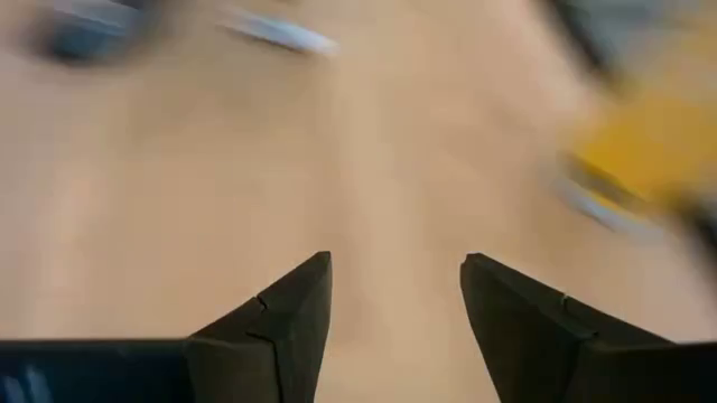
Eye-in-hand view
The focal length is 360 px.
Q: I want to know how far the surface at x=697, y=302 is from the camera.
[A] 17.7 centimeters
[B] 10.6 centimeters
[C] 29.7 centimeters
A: [C] 29.7 centimeters
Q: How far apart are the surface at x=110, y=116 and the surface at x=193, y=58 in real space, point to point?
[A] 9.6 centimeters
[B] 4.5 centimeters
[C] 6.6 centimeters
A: [A] 9.6 centimeters
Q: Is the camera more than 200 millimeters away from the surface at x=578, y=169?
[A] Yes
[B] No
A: [A] Yes
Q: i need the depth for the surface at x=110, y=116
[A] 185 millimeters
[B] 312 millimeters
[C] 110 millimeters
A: [B] 312 millimeters
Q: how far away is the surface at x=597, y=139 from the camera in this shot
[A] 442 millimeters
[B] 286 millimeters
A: [B] 286 millimeters
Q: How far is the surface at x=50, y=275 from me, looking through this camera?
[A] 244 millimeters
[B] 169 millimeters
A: [A] 244 millimeters
